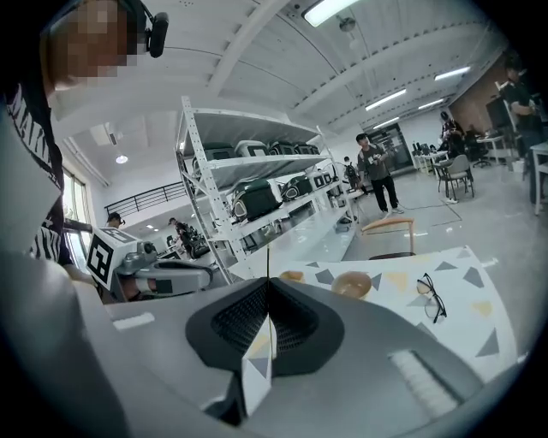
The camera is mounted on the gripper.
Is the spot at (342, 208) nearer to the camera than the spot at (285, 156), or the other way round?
The spot at (285, 156)

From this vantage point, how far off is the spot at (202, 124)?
75.8 centimeters

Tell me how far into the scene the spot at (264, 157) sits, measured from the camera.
90.6 centimeters

